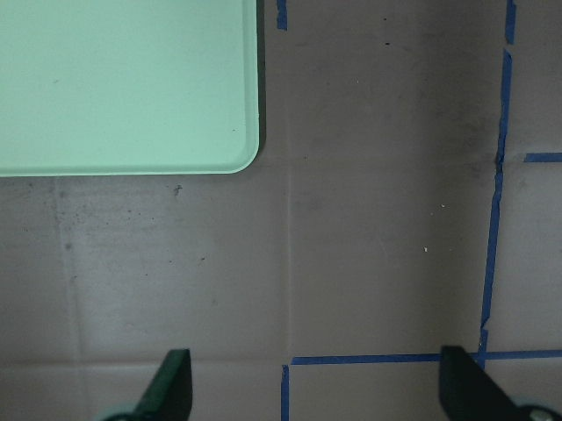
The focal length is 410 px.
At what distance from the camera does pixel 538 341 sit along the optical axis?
1.596 ft

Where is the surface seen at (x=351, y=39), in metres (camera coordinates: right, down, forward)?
(0.070, -0.175, 0.414)

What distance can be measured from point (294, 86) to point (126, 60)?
0.564 feet

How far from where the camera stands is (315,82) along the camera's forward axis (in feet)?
1.383

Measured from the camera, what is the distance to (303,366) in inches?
19.07

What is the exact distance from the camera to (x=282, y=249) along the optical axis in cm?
45.5

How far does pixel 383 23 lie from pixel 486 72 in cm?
12.0

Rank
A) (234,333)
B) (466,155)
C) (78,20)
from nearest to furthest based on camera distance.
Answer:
(78,20) < (466,155) < (234,333)

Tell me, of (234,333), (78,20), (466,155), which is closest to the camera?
(78,20)

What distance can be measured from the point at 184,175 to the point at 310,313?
21.1 centimetres

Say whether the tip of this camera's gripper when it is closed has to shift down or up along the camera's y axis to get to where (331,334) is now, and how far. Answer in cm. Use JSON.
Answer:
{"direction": "down", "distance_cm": 8.6}

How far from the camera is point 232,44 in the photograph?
41.1 centimetres

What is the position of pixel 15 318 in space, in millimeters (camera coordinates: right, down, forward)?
(-303, 121, 460)

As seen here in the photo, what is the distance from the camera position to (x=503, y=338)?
0.484 m

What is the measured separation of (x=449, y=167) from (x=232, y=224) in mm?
244

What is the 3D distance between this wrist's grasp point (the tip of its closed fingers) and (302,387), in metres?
0.363

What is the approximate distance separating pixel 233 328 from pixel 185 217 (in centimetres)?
14.1

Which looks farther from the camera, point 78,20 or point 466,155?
point 466,155

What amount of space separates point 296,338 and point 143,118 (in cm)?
29.7

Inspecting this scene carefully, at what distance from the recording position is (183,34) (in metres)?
0.408

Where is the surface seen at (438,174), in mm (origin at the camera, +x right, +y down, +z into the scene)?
(170, -41, 444)

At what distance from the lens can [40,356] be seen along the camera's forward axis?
47.0 cm

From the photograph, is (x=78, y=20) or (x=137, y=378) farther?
(x=137, y=378)

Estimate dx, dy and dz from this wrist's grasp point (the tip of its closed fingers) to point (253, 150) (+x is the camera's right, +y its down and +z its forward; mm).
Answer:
(-43, -123, 270)

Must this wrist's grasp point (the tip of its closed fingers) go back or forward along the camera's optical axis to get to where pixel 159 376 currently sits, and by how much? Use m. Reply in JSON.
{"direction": "back", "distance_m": 0.036}

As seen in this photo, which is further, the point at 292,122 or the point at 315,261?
the point at 315,261

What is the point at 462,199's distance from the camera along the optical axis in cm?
45.0
